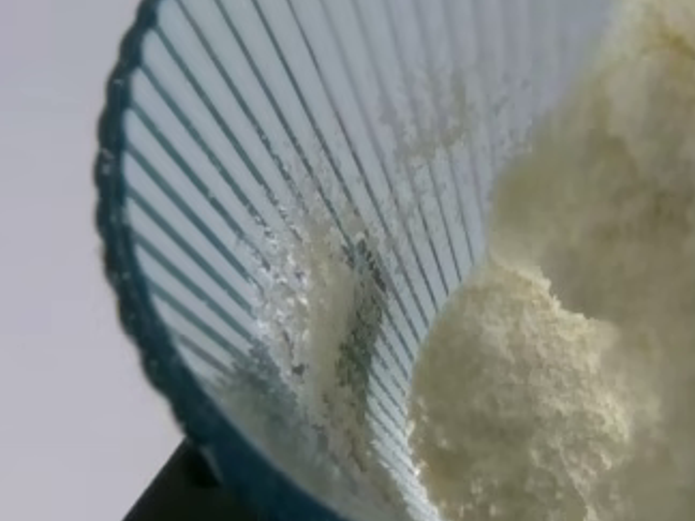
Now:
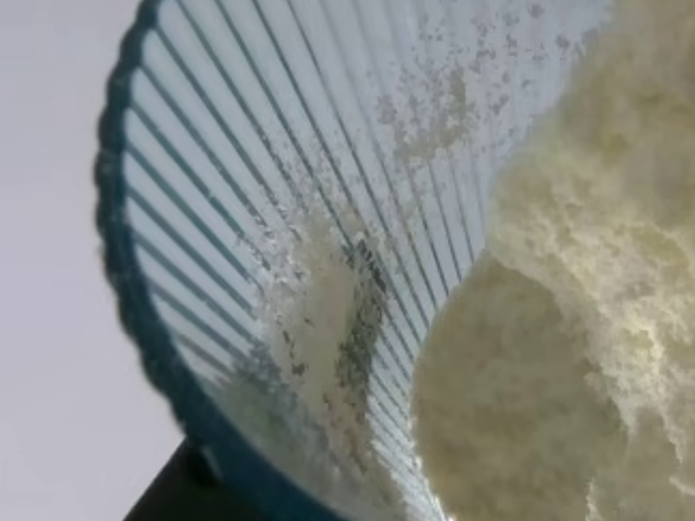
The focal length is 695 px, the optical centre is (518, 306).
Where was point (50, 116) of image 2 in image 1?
[15, 229]
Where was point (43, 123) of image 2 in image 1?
[6, 234]
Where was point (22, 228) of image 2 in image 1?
out of view
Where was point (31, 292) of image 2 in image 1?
out of view
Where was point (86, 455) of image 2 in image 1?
out of view
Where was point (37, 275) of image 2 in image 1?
out of view
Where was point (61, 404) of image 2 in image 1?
out of view
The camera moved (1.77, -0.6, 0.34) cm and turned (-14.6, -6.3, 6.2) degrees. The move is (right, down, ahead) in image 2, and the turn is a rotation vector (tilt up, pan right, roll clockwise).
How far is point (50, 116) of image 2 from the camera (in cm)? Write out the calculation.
In image 1: (15, 229)
Lens distortion: small
With the camera's turn undone = (15, 229) rotated by (14.6, 6.3, -6.2) degrees = (87, 105)
Disparity in x = 87 - 50 = 37 px
Pixels from centre = 87 - 518 = -431 px
Depth = (focal length · move right - pixels from centre · move ahead) / disparity = (695 · 1.77 - (-431) · 0.34) / 37 = (1230.15 - (-146.54)) / 37 = 1376.69 / 37 = 37.2 cm
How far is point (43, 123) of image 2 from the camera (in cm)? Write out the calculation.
In image 1: (6, 234)
Lens distortion: small
With the camera's turn undone = (6, 234) rotated by (14.6, 6.3, -6.2) degrees = (81, 111)
Disparity in x = 81 - 43 = 38 px
Pixels from centre = 81 - 518 = -437 px
Depth = (focal length · move right - pixels from centre · move ahead) / disparity = (695 · 1.77 - (-437) · 0.34) / 38 = (1230.15 - (-148.58)) / 38 = 1378.73 / 38 = 36.3 cm
